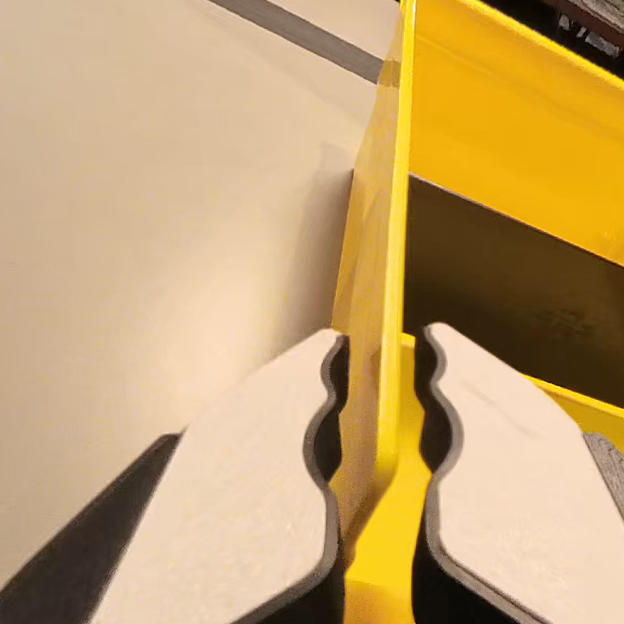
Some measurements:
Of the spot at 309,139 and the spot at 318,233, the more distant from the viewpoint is the spot at 309,139.
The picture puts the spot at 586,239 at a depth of 358mm.
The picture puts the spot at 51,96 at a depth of 301mm.
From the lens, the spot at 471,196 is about 349mm away.
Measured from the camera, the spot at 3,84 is 296mm away.
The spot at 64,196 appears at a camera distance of 261mm.
